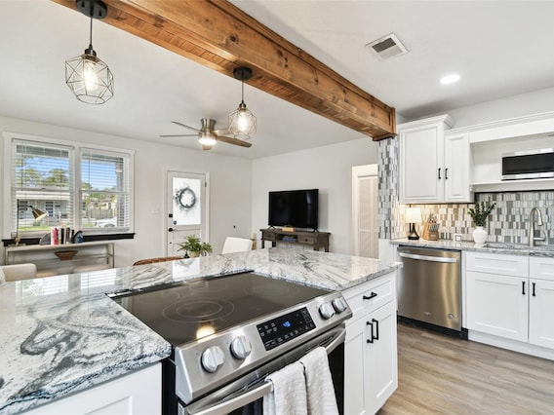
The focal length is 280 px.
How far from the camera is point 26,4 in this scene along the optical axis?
160cm

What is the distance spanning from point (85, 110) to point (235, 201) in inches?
133

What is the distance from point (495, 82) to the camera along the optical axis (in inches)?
107

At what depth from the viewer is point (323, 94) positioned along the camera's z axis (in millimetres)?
2344

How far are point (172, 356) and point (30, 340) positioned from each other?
380 mm

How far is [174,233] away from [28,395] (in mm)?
4794

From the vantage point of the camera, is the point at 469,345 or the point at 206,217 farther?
the point at 206,217

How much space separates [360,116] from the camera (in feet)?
9.20

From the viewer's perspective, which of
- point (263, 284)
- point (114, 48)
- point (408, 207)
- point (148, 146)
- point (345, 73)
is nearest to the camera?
point (263, 284)

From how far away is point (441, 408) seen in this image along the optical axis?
74.0 inches

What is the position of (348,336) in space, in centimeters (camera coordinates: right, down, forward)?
(36, 65, 141)

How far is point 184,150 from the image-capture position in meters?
5.28

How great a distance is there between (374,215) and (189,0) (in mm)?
3561

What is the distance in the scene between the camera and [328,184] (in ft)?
16.7

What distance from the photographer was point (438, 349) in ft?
8.72

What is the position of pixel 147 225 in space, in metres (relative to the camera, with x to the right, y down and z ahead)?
(-2.30, 0.32, 4.78)

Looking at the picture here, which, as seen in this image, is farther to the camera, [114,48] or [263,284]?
[114,48]

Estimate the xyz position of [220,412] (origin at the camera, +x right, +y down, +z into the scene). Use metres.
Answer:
(-0.16, 0.58, 0.77)

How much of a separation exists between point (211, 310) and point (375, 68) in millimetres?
2350

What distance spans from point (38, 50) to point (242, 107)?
1.64 meters

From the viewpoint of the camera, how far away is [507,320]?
8.63 ft

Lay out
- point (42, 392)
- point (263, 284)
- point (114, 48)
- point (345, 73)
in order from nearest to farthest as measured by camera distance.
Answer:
1. point (42, 392)
2. point (263, 284)
3. point (114, 48)
4. point (345, 73)

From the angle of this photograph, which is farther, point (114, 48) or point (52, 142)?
point (52, 142)
